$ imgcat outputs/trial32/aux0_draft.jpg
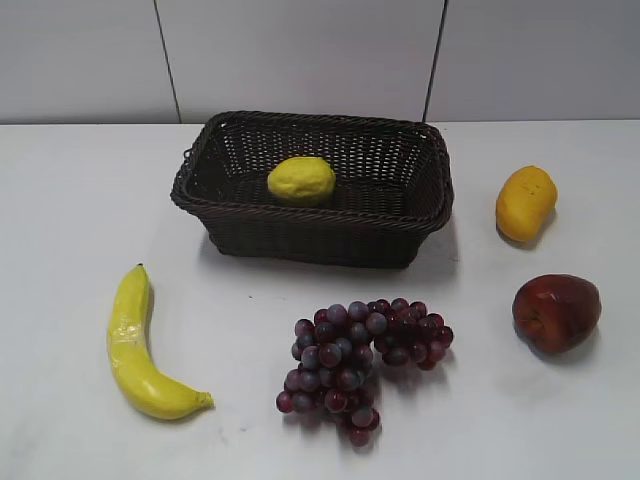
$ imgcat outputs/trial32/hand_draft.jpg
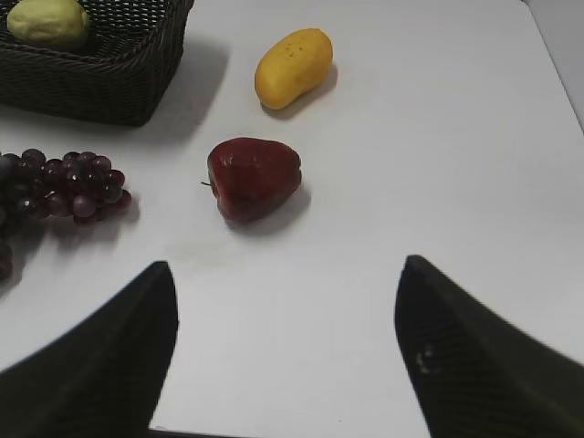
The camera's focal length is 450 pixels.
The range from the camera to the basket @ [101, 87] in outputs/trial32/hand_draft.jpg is 418 mm.
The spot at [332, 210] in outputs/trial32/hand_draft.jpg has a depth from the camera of 405 mm.
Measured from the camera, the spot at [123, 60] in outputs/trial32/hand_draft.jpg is 396 mm away.
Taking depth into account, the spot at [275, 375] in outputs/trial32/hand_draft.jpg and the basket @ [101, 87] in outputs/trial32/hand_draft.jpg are 299 mm apart.
